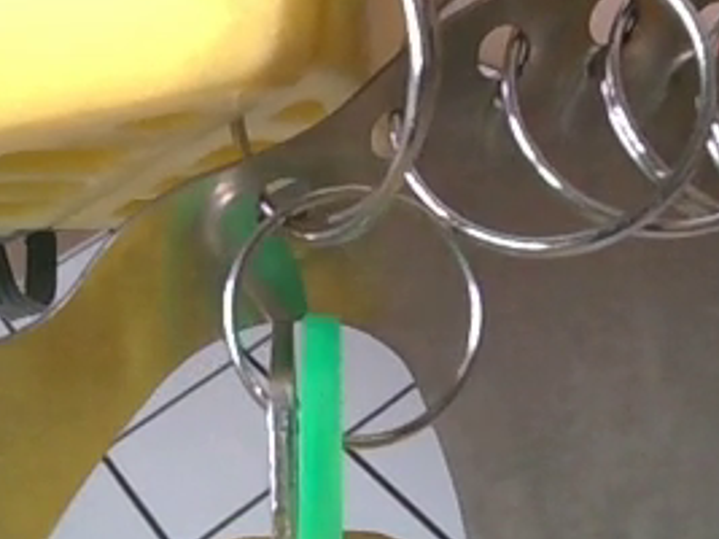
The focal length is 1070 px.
Camera distance of the surface at 254,524?
1: 25.4cm
2: 53.2cm
Answer: 2
The surface at 254,524 from the surface at 270,76, distance?
1: 48.5cm
2: 92.0cm
Answer: 1
Please determine whether the surface at 515,338 is closer to the camera than the surface at 270,76.
1: Yes
2: No
Answer: 2
what's the gap in depth from the surface at 243,49 to the surface at 502,305
1: 16.4cm
2: 9.5cm
3: 28.1cm
4: 48.3cm
Answer: 2
Guess how far the surface at 127,52 is from the lens.
1: 13.0cm
2: 7.1cm
Answer: 2
Tell me how far into the scene the surface at 437,521 sits, measured from the camera.
1: 50.7cm
2: 78.2cm
Answer: 1
